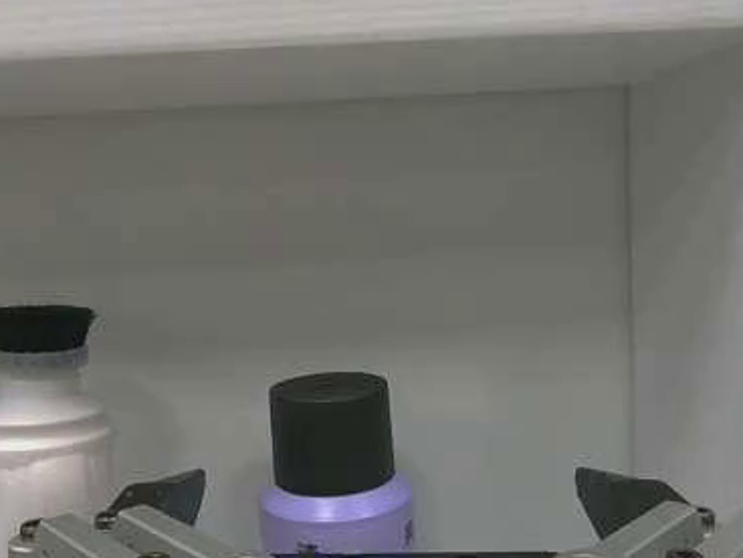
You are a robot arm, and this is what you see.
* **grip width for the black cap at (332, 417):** 3.2 cm.
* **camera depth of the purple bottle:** 21.4 cm.
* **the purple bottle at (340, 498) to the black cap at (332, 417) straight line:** 2.2 cm.
